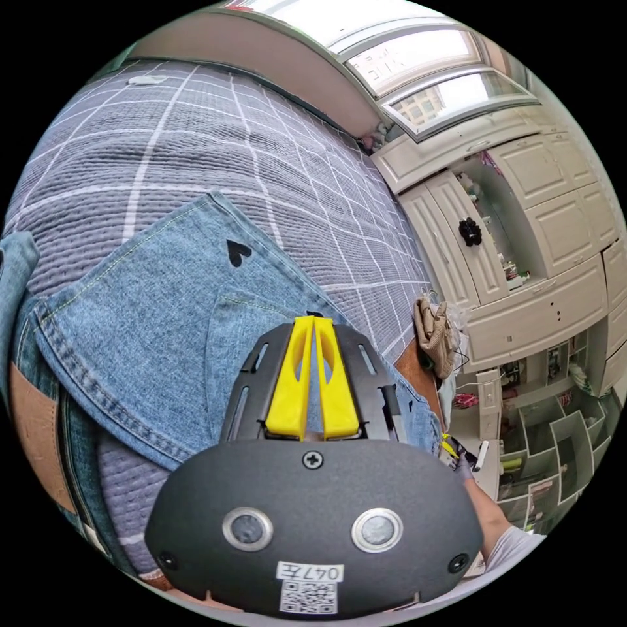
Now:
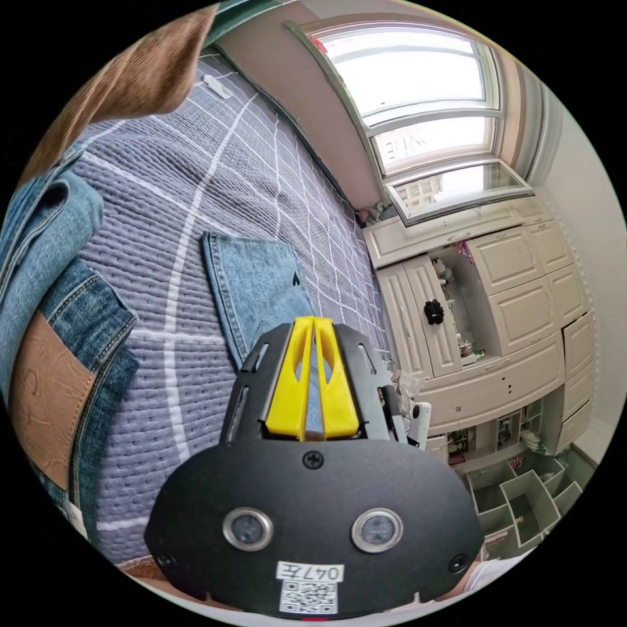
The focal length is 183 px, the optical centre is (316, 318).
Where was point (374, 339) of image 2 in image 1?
[411, 270]
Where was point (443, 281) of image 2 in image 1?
[473, 197]
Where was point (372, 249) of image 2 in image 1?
[387, 175]
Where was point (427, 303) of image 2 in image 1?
[461, 223]
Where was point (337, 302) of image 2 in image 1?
[359, 235]
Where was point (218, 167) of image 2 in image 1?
[162, 135]
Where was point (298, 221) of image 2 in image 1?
[283, 155]
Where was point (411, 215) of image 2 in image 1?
[419, 130]
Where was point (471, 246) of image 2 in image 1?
[494, 155]
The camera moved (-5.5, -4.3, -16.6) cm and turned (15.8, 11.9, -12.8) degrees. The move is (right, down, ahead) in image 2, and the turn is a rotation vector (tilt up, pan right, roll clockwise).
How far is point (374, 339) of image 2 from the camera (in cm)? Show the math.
Match in image 1: (411, 270)
Lens distortion: too large to triangulate
Depth ≈ 239.1 cm
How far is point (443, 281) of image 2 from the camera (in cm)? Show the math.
Match in image 1: (473, 197)
Lens distortion: too large to triangulate
Depth ≈ 297.7 cm
